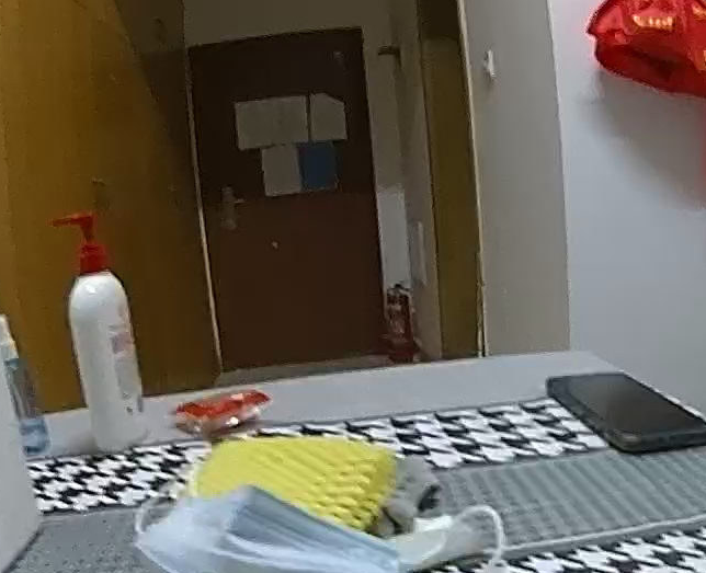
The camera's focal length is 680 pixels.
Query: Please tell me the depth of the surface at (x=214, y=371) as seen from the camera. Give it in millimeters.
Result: Close to 3890 mm.
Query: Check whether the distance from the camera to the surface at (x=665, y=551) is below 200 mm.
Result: nope
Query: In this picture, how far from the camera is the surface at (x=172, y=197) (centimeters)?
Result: 333.8 cm, roughly.
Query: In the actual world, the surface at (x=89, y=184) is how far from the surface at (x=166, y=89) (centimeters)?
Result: About 144.1 cm apart.
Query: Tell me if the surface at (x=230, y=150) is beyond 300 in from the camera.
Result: nope
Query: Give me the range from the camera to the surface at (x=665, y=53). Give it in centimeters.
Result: Looks like 130.5 cm.
